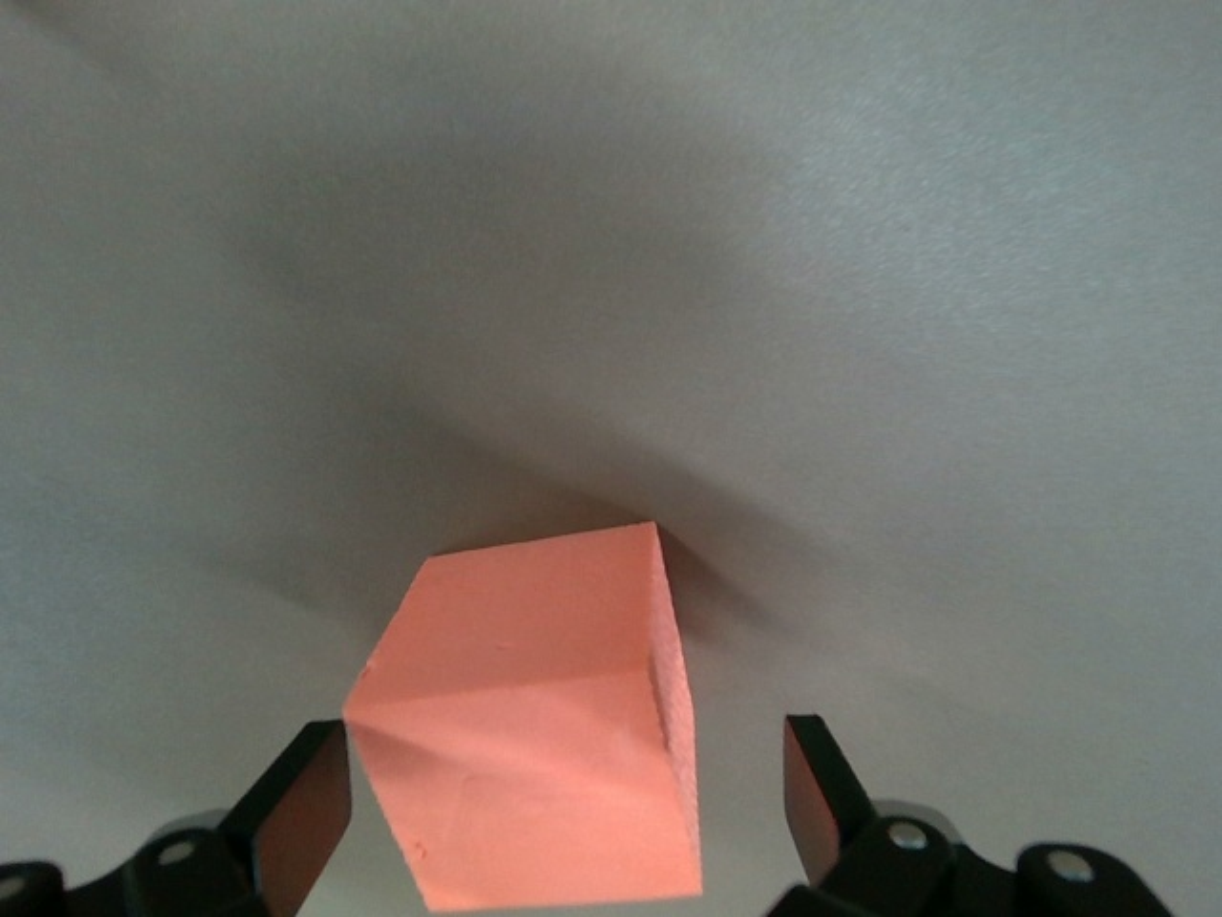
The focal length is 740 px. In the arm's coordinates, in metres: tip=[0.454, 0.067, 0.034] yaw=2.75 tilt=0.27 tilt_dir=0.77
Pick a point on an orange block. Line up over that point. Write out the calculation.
Orange block: pixel (533, 736)
Going straight down, the gripper lands at: (566, 730)
Error right in the image ≈ -0.002 m
Error up in the image ≈ 0.015 m
Image right, in the arm's axes = (cos(yaw), sin(yaw)) = (cos(2.75), sin(2.75)) = (-0.924, 0.382)
Image up, in the arm's axes = (-sin(yaw), cos(yaw)) = (-0.382, -0.924)
Move = error right × image right + error up × image up = -0.002 × (-0.924, 0.382) + 0.015 × (-0.382, -0.924) = (-0.004, -0.015) m
Target = tip + move = (0.454, 0.067) + (-0.004, -0.015) = (0.450, 0.052) m
Length of the move = √((-0.004)² + (-0.015)²) = 0.016 m
Lined up already (within 0.02 m)? 0.016 < 0.02, so yes
